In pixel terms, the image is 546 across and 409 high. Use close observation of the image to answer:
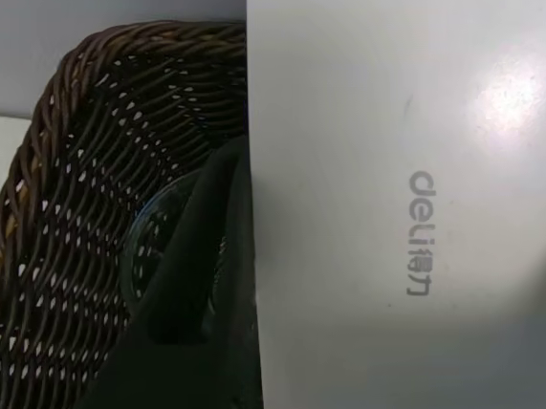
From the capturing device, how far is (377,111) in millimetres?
106

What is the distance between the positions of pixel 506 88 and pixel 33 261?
0.591 ft

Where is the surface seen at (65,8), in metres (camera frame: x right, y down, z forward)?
(-0.084, -0.081, 0.265)

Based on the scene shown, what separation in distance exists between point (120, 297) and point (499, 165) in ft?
0.65

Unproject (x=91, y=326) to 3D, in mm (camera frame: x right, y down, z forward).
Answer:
(-69, 47, 253)

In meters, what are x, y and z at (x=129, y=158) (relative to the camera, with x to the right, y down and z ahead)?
(-0.058, -0.020, 0.268)

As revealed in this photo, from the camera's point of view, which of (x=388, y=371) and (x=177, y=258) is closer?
(x=177, y=258)

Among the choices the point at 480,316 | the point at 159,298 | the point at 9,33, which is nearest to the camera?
the point at 159,298

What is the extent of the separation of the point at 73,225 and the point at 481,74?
0.597 ft

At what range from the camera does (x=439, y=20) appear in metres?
0.10

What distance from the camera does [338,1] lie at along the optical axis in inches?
4.11

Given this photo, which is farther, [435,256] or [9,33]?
[9,33]

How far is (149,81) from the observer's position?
257mm

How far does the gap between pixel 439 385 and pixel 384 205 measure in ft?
0.12

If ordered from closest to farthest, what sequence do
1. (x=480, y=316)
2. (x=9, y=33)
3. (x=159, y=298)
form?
(x=159, y=298) → (x=480, y=316) → (x=9, y=33)

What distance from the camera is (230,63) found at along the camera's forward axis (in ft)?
0.80

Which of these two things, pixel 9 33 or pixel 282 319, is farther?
pixel 9 33

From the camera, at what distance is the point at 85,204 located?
250mm

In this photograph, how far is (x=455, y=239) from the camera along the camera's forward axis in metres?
0.11

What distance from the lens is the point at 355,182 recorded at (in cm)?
11.0

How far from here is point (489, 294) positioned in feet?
0.36

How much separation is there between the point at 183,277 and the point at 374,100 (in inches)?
1.71
